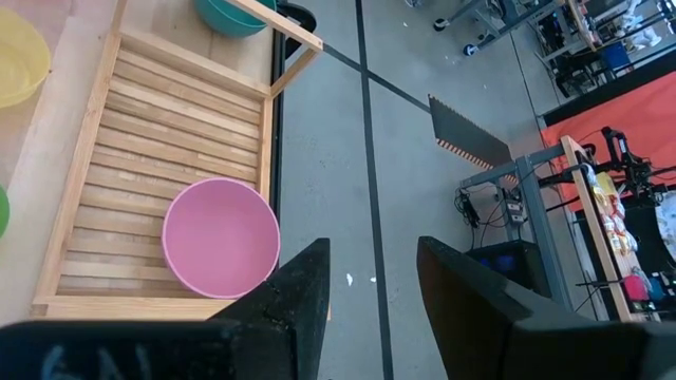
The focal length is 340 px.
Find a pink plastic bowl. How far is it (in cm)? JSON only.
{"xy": [222, 228], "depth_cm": 47.4}
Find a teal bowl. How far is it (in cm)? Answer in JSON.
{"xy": [228, 20], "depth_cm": 55.5}
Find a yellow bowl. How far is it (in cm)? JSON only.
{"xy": [24, 51], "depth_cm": 39.2}
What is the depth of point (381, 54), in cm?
268.3
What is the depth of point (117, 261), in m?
0.399
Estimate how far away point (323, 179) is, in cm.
185.0
